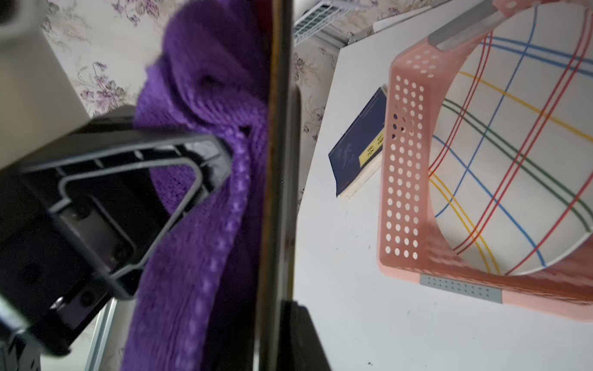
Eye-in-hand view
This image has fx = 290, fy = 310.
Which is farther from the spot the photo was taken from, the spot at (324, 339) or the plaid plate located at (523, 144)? The spot at (324, 339)
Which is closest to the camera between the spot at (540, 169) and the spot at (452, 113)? The spot at (540, 169)
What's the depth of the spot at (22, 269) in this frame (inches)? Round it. 4 in
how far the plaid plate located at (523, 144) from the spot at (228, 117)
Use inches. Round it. 13 in
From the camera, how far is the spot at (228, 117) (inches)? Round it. 3 in
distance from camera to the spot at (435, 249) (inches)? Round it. 17 in
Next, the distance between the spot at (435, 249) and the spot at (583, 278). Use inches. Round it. 7 in
